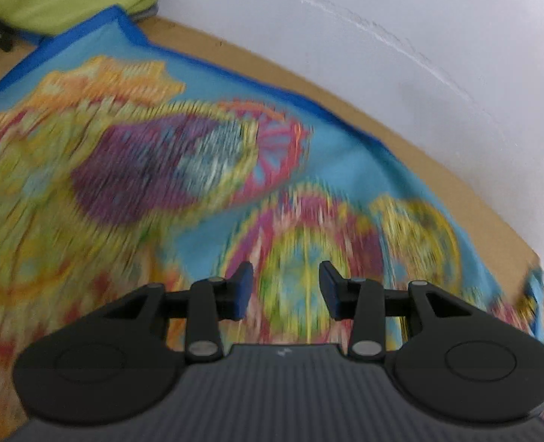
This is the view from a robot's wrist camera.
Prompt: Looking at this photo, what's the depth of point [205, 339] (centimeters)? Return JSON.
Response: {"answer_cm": 6.5}

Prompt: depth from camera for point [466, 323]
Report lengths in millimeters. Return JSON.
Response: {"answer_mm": 60}

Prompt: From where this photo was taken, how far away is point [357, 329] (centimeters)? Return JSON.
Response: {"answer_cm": 6.7}

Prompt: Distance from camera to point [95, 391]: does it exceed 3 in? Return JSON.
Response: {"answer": false}

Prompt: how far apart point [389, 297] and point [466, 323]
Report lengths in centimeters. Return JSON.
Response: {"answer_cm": 3.3}

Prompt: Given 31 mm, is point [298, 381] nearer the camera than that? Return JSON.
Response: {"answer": false}

